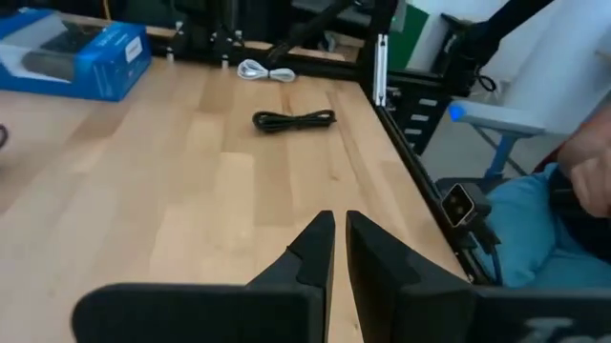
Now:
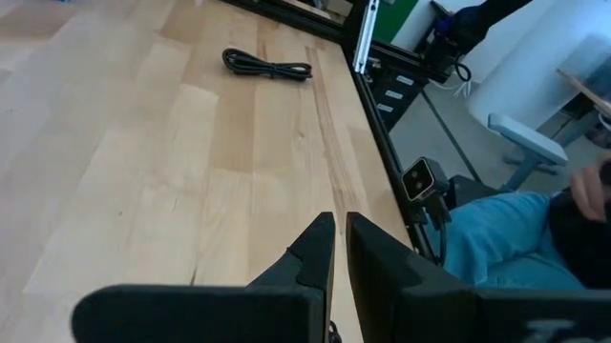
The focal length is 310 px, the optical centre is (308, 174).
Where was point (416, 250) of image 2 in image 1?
[470, 275]
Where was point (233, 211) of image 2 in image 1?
hidden
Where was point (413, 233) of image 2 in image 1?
[463, 259]
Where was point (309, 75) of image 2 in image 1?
[334, 120]
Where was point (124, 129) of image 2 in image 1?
[179, 203]
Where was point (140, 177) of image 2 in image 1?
[198, 245]
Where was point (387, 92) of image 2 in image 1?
[412, 117]
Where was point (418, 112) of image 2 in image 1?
[450, 126]
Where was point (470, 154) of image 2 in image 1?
[516, 157]
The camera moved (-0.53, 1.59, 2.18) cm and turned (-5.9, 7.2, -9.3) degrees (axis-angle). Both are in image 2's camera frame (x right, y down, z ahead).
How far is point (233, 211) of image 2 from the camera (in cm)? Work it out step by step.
Match in image 1: hidden, so can't triangulate
Estimated depth ≈ 28.8 cm
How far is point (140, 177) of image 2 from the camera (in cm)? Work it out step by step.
Match in image 1: (198, 245)
Lens distortion: small
Corrected for the turn = (198, 245) rotated by (5.9, -7.2, 9.3) degrees = (146, 193)
Parallax in y = 193 - 177 = 16 px
Pixels from centre = 193 - 174 = 19 px
Depth = (focal length × move down - pixels from centre × move ahead) / parallax = (310 × 1.59 - 19 × 2.18) / 16 = (492.9 - 41.42) / 16 = 451.48 / 16 = 28.2 cm
